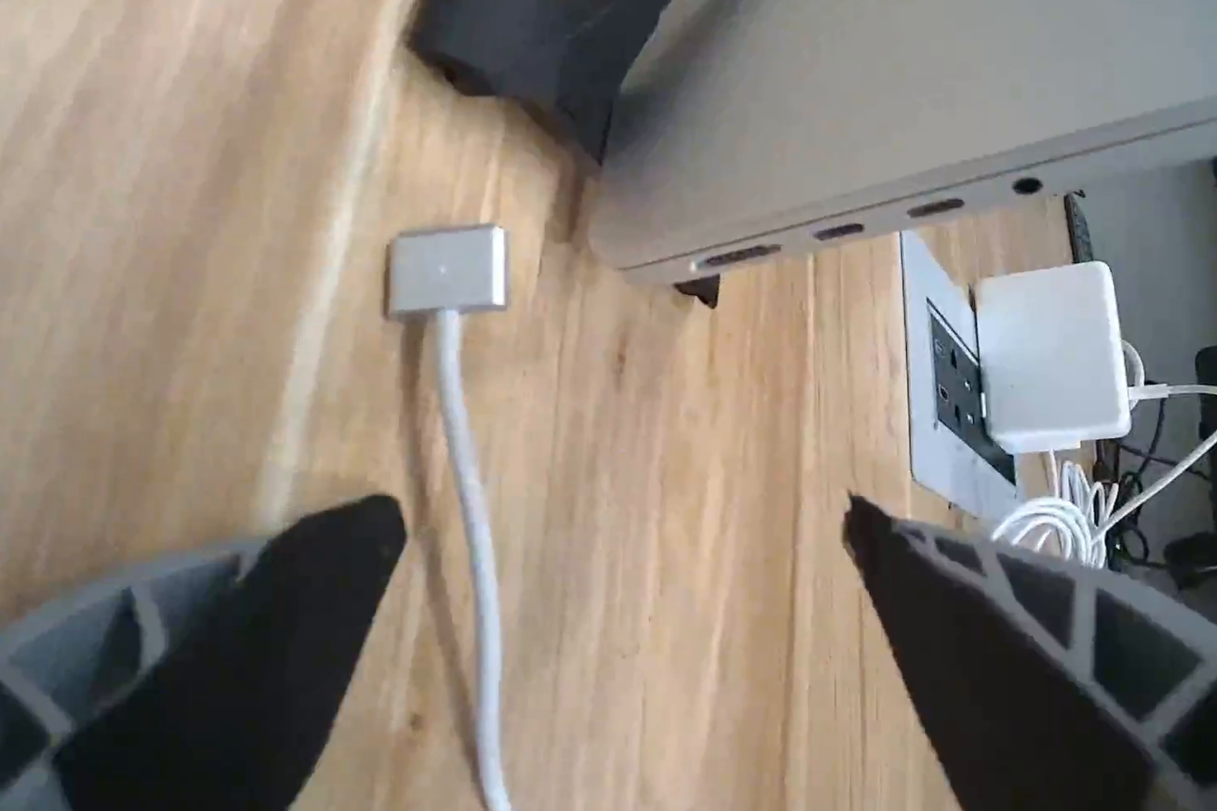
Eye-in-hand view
Jaw opening for the connector near (450, 269), in mm? No need to be exact. Answer in JSON. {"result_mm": 13}
how long the connector near (450, 269) in real life
(in mm) No need to be exact. Answer in JSON. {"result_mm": 19}
